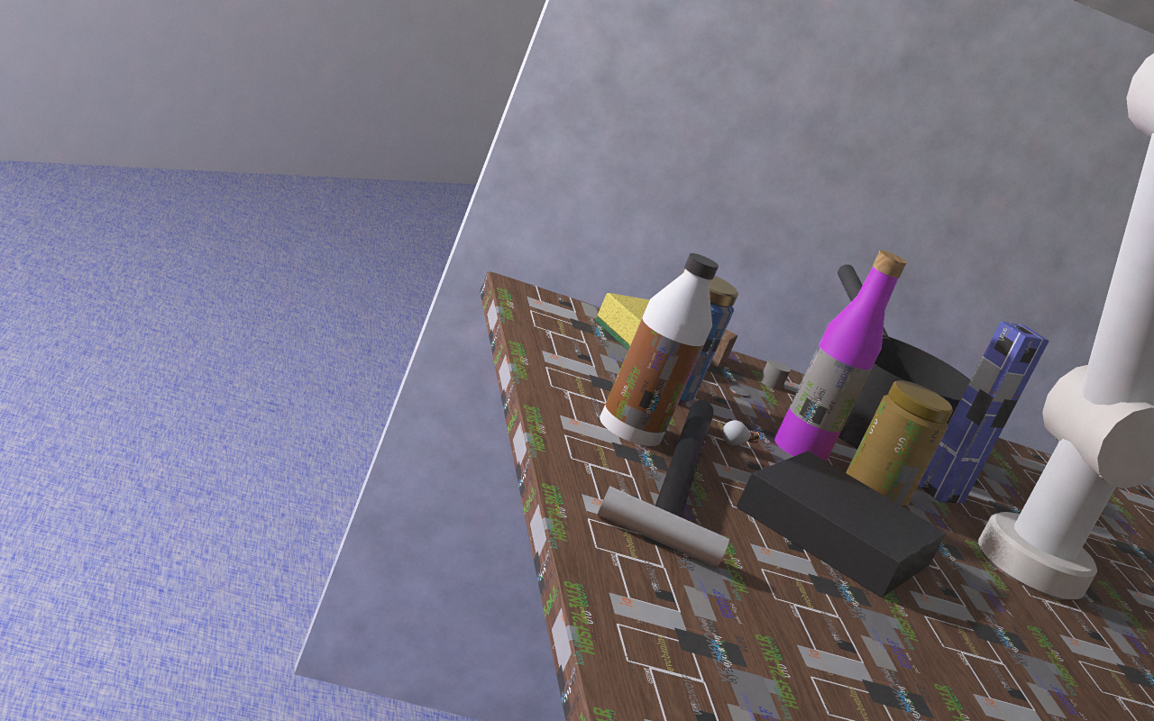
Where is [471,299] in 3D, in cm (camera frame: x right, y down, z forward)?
(-14.0, -8.1, 206.9)

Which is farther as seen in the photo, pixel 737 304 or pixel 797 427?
pixel 737 304

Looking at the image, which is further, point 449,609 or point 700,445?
point 449,609

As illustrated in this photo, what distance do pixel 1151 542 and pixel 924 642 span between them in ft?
2.084

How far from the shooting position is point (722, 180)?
2.048 m

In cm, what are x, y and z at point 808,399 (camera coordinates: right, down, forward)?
(24.1, 4.1, 162.7)

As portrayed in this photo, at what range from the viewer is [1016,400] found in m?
1.669

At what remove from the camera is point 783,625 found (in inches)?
49.68

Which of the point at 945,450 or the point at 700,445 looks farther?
the point at 945,450

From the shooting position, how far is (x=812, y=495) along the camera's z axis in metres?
1.446

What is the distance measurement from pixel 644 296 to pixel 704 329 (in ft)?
2.061

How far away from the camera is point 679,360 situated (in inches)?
58.12

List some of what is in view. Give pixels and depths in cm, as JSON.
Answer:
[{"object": "hammer", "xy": [673, 498], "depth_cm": 134.7}, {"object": "bottle", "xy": [840, 365], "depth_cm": 160.5}]

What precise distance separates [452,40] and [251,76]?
0.765 metres

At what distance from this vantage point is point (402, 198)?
4.697m

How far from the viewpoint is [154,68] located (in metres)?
3.918

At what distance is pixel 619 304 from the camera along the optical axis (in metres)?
1.775

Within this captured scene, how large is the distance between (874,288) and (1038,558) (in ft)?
1.027
